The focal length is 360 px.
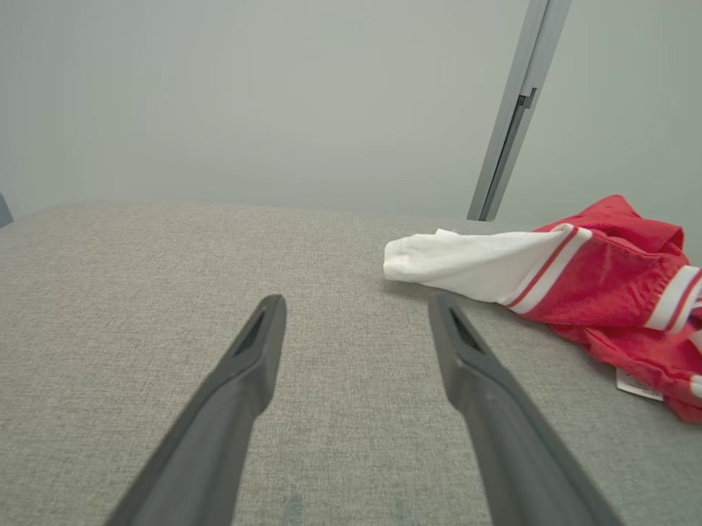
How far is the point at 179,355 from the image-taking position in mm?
220

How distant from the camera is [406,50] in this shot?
0.602 metres

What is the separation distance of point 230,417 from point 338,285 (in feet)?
0.732

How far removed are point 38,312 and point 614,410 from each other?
1.239 ft

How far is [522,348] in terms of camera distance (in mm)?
241

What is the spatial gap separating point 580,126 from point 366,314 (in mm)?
661

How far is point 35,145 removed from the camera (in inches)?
26.39

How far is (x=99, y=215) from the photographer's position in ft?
1.285

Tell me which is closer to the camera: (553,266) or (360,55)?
(553,266)

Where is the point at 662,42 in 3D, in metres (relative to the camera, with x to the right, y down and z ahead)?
(0.539, -0.385, 0.593)

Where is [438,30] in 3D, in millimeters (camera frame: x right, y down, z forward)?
(141, -376, 587)

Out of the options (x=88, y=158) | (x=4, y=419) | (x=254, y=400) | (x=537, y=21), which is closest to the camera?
(x=254, y=400)

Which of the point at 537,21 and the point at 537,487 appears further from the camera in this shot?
the point at 537,21

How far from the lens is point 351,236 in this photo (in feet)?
1.223

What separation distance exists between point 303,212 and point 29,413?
31.1 cm

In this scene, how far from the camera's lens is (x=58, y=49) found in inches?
23.24

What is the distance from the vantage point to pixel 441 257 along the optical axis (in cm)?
25.2

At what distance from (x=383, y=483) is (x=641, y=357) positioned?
0.178 metres

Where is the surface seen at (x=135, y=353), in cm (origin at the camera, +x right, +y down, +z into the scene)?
(-13.1, 5.5, 21.9)

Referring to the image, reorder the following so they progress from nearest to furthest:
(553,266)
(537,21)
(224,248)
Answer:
(553,266) < (224,248) < (537,21)

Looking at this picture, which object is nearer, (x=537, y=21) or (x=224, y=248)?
(x=224, y=248)

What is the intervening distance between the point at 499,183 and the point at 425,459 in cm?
67.4

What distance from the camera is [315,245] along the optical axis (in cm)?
35.0
